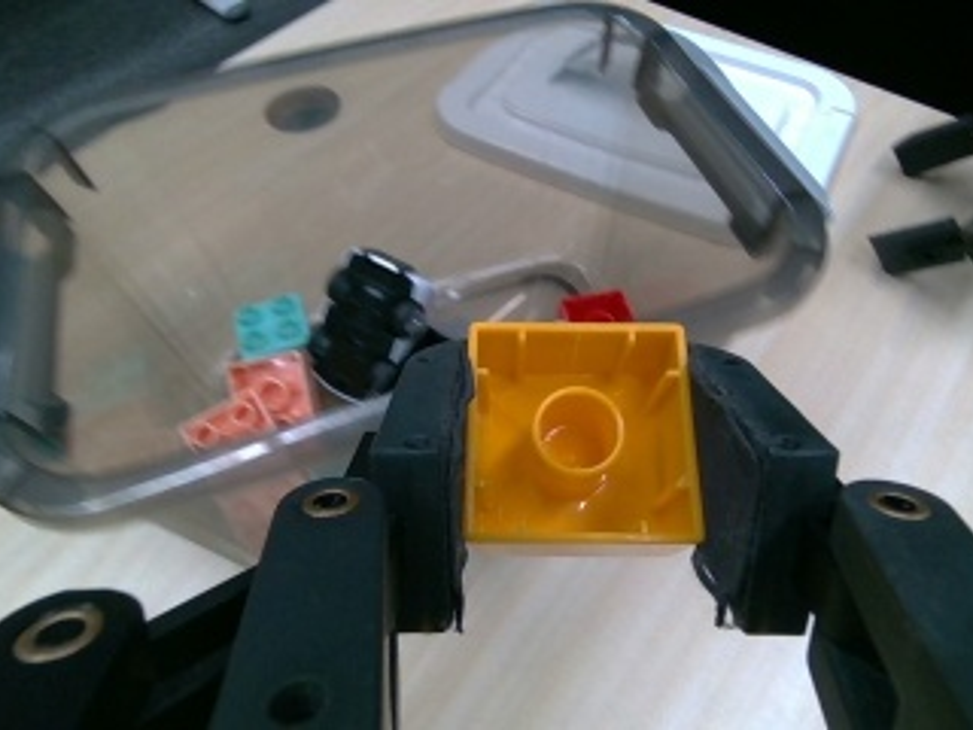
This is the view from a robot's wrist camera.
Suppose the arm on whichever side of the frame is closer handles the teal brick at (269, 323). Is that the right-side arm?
no
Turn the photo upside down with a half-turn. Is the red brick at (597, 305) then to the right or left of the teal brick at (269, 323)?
left
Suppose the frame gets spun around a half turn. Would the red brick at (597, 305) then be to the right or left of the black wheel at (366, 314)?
left
